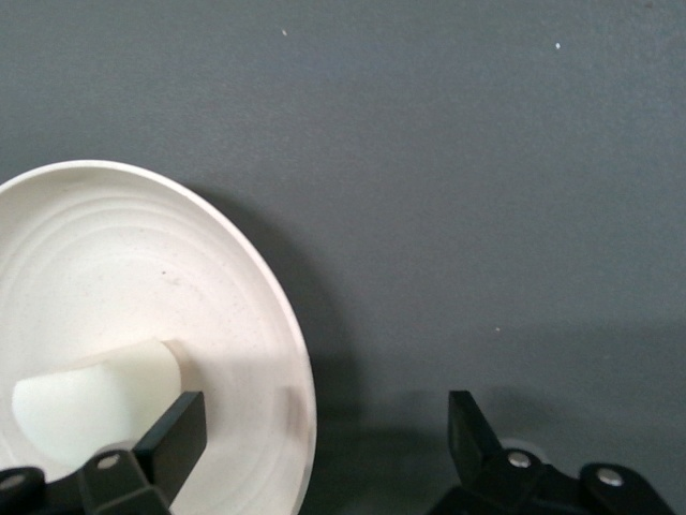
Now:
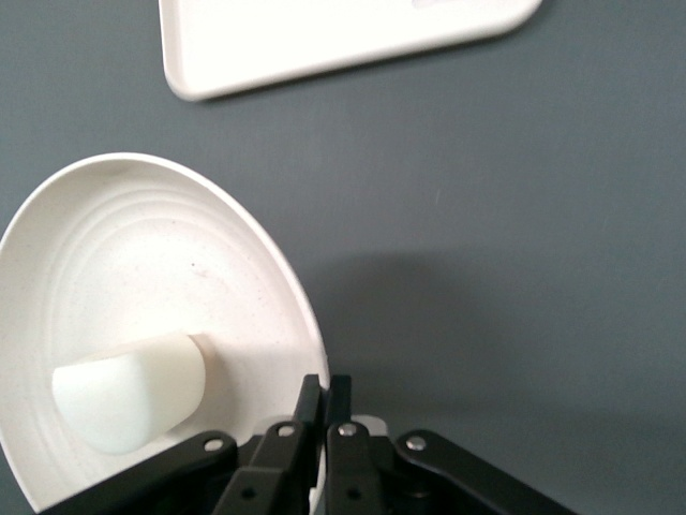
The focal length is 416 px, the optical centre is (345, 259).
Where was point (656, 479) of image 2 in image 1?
[667, 464]
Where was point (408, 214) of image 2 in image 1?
[247, 56]
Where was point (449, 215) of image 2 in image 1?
[312, 49]
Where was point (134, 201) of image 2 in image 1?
moved
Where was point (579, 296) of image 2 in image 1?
[530, 166]
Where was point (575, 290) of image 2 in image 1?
[522, 156]
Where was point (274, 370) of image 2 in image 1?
moved
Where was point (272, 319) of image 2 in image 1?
moved
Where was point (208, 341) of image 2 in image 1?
moved
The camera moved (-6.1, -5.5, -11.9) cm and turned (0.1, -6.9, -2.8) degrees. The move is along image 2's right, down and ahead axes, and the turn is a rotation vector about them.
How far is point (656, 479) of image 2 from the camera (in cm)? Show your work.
Match in image 1: (667, 464)
Lens distortion: small
Corrected for the turn = (667, 464) rotated by (-0.1, 6.9, 2.8) degrees = (744, 506)
Disparity in x = 744 - 656 = 88 px
Pixels from centre = 744 - 345 = 399 px
Depth = (focal length × move right - pixels from centre × move ahead) / disparity = (416 × (-6.1) - 399 × (-11.9)) / 88 = (-2537.6 - (-4748.1)) / 88 = 2210.5 / 88 = 25.1 cm
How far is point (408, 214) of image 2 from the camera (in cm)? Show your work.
Match in image 1: (247, 56)
Lens distortion: small
Corrected for the turn = (247, 56) rotated by (-0.1, 6.9, 2.8) degrees = (308, 58)
Disparity in y = 58 - 214 = -156 px
Pixels from centre = 58 - 259 = -201 px
Depth = (focal length × move down - pixels from centre × move ahead) / disparity = (416 × (-5.5) - (-201) × (-11.9)) / (-156) = (-2288 - 2391.9) / (-156) = -4679.9 / (-156) = 30.0 cm
